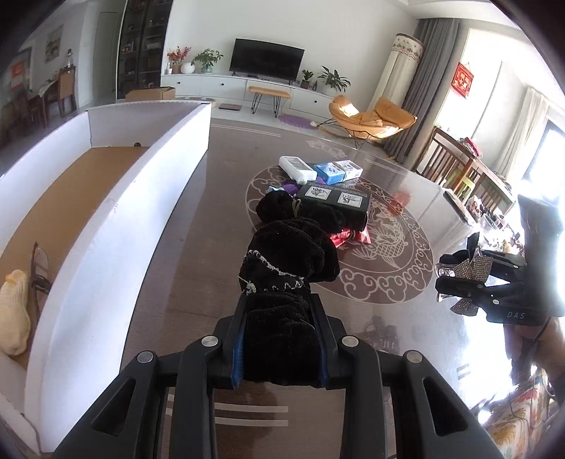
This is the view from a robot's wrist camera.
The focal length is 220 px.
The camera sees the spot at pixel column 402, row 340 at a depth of 8.9 in.
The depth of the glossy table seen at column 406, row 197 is 19.5 in.
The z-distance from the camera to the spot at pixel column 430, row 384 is 1.9 in.
